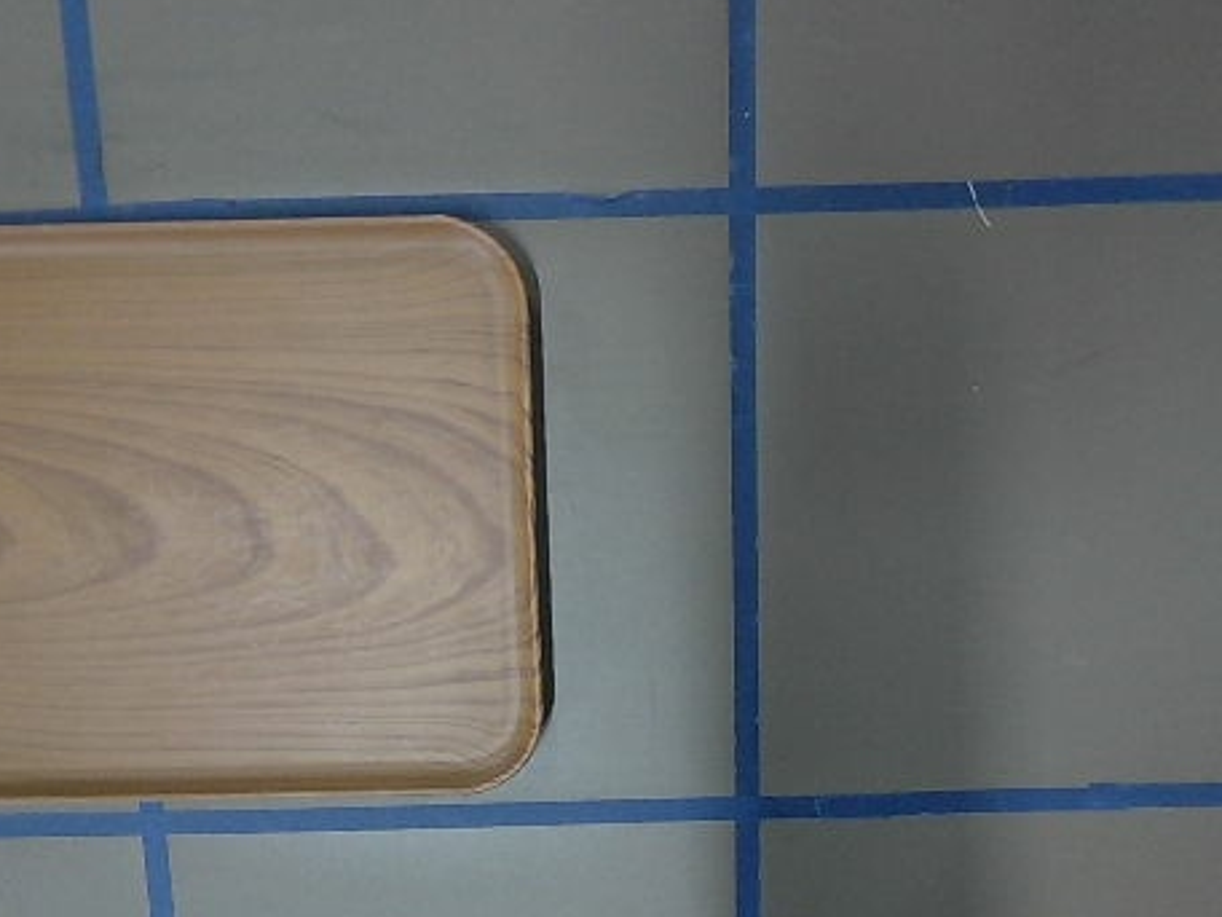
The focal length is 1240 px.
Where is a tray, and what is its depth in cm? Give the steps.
Location: (164, 502)
Edges: (156, 227), (167, 792)
Size in pixels = √((167 - 156)² + (792 - 227)²) = 565 px
True size ≈ 22.2 cm
Distance = focal length · true size / size in pixels = 1240 · 22.2 / 565 = 48.7 cm
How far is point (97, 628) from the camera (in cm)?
48.9
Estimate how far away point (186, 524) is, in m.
0.482
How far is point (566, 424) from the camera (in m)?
0.477
